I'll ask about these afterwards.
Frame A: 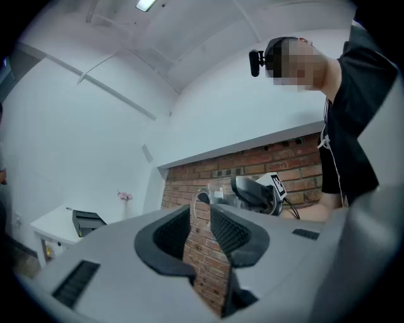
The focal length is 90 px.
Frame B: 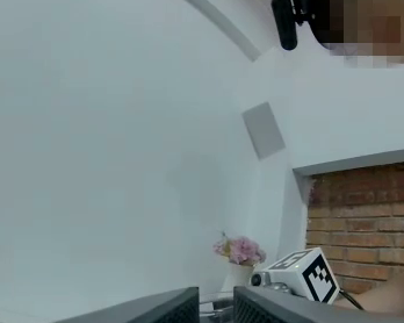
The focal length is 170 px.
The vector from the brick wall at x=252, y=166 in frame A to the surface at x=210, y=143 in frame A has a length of 11.9in.
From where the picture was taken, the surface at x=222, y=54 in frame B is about 34.5in away.
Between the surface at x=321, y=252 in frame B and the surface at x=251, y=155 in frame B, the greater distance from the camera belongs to the surface at x=251, y=155 in frame B.
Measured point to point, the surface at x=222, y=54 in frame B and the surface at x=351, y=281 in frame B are 45.9in apart.
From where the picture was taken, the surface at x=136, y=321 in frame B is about 2.2in away.
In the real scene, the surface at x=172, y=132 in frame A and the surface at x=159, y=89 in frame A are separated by 39.0in, point to point.
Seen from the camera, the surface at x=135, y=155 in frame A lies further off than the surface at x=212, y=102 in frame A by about 9.0in.
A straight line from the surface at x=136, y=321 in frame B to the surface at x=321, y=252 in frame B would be 8.1in long.
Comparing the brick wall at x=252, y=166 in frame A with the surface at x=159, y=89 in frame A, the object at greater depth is the surface at x=159, y=89 in frame A.
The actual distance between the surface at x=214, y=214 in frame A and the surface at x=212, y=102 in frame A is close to 36.9in.
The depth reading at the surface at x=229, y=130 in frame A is 22.5in.
